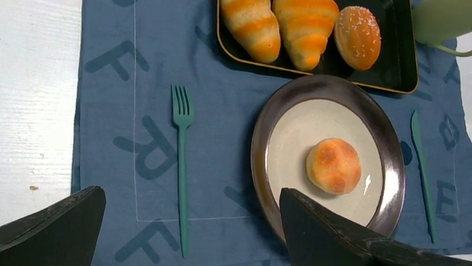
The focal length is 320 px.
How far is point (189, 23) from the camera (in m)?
0.359
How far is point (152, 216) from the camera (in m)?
0.318
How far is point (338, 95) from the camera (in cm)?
39.7
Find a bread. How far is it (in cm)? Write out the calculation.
Pixel: (357, 31)
Edges: (357, 7), (357, 69)
Size in pixels = 69 − 7 = 62 px
Real size ≈ 7.8 cm
Distance = focal length × real size ÷ size in pixels = 320 × 7.8 ÷ 62 = 40.3 cm
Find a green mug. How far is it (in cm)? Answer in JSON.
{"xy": [441, 18], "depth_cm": 45.4}
